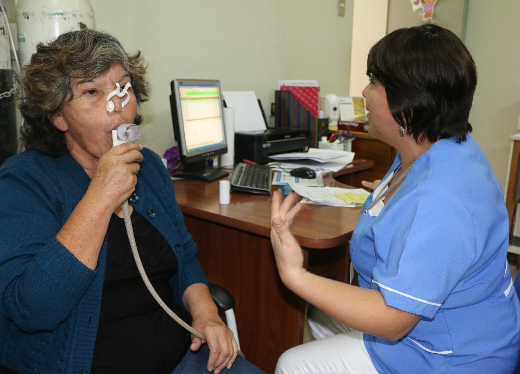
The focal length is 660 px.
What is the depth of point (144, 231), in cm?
185.9
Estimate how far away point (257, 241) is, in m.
2.144
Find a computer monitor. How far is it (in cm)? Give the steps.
Pixel: (198, 125)
Endpoints: (194, 79), (203, 179)
Size in the image = √((203 − 194)² + (179 − 79)²) = 100 px
Actual size ≈ 38.5 cm
Distance from the camera = focal length × actual size ÷ size in the image = 660 × 38.5 ÷ 100 = 254.1 cm
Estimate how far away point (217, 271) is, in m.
2.280
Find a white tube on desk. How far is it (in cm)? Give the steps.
Pixel: (229, 137)
Endpoints: (228, 165), (230, 108)
Size in the image = √((230 − 228)² + (165 − 108)²) = 57 px
Actual size ≈ 23.7 cm
Distance from the camera = focal length × actual size ÷ size in the image = 660 × 23.7 ÷ 57 = 274.4 cm
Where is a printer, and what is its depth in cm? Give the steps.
Pixel: (269, 143)
Endpoints: (234, 148), (310, 137)
Size in the image = √((310 − 234)² + (148 − 137)²) = 77 px
Actual size ≈ 32.1 cm
Distance from the camera = focal length × actual size ÷ size in the image = 660 × 32.1 ÷ 77 = 275.1 cm
